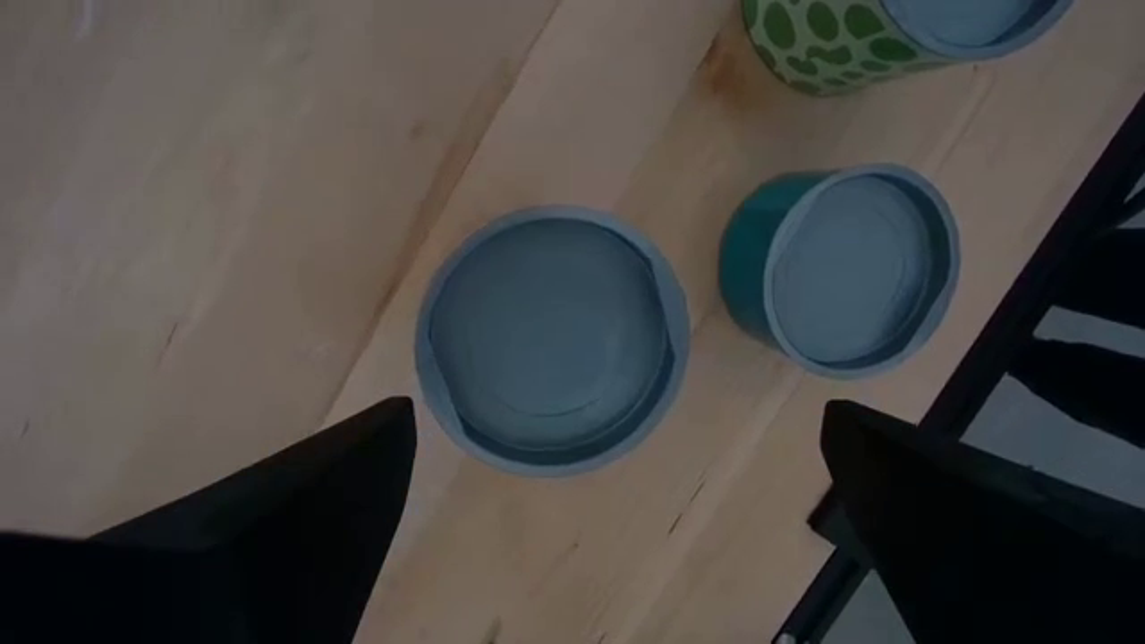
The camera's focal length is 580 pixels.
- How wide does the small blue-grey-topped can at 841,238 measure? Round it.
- 7 centimeters
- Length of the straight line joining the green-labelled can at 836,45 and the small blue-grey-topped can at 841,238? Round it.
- 6 centimeters
